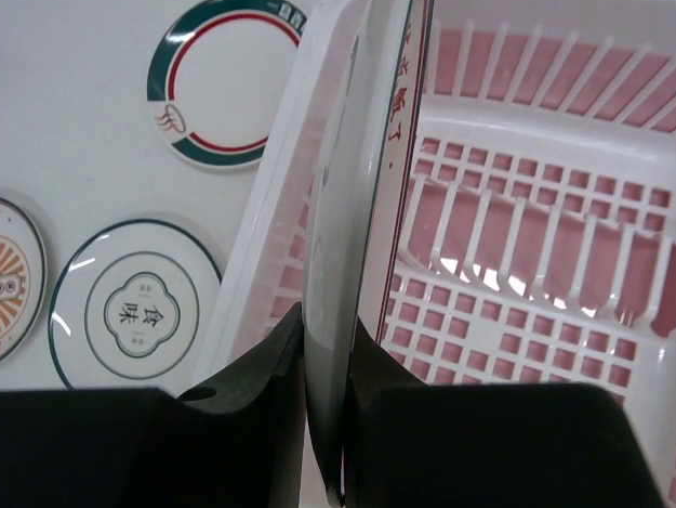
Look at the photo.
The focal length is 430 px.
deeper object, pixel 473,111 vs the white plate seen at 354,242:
pixel 473,111
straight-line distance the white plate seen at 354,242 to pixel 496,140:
29.5 cm
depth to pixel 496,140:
34.7 cm
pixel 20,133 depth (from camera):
45.2 cm
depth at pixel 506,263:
33.2 cm
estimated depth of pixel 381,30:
9.6 cm
